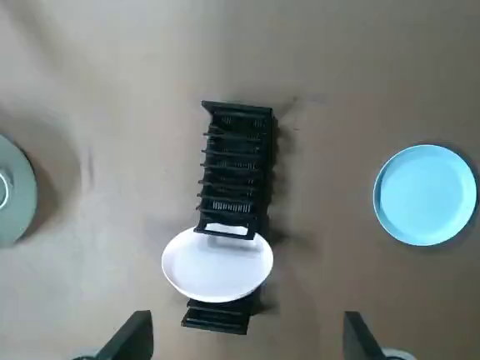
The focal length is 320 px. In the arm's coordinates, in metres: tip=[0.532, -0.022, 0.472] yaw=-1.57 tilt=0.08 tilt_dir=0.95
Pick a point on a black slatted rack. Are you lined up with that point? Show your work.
Black slatted rack: pixel (236, 182)
Where the gripper would land: (280, 212)
Error right in the image ≈ -0.078 m
Error up in the image ≈ 0.058 m
Image right, in the arm's axes = (cos(yaw), sin(yaw)) = (cos(-1.57), sin(-1.57)) = (0.001, -1.000)
Image up, in the arm's axes = (-sin(yaw), cos(yaw)) = (1.000, 0.001)
Move = error right * image right + error up * image up = -0.078 * (0.001, -1.000) + 0.058 * (1.000, 0.001) = (0.058, 0.078) m
Target = tip + move = (0.532, -0.022) + (0.058, 0.078) = (0.590, 0.056) m
Distance to move = sqrt(0.058^2 + 0.078^2) = 0.097 m
Lined up (within 0.02 m)? 0.097 >= 0.02, so no
